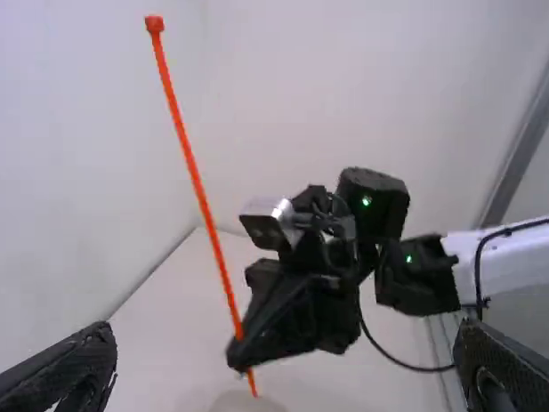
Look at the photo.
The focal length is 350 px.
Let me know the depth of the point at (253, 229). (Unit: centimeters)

28.8 cm

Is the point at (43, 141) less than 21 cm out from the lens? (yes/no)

no

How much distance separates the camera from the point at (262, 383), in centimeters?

61.7 cm

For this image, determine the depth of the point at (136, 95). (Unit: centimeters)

66.7 cm

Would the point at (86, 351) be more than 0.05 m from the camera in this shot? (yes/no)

yes

